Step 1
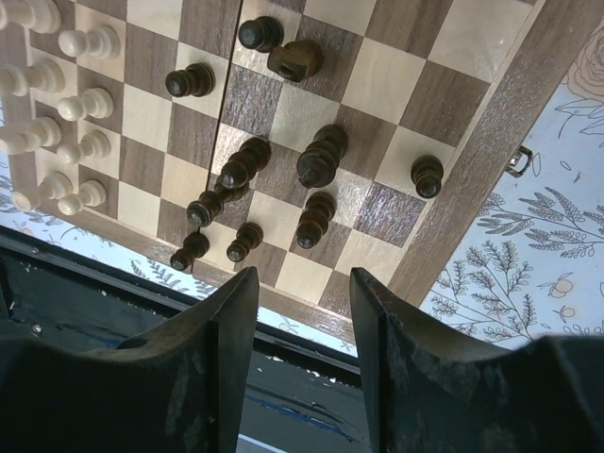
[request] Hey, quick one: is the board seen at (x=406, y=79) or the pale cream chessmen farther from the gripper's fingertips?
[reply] The pale cream chessmen.
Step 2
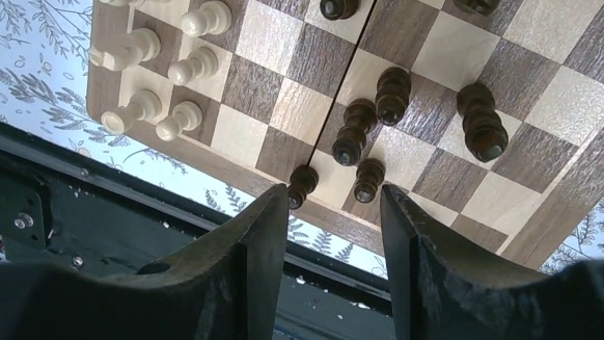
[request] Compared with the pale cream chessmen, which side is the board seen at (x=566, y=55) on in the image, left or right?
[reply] Right.
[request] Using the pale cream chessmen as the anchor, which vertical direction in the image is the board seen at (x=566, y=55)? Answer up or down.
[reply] Up.
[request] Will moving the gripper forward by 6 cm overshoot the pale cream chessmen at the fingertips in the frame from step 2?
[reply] No.
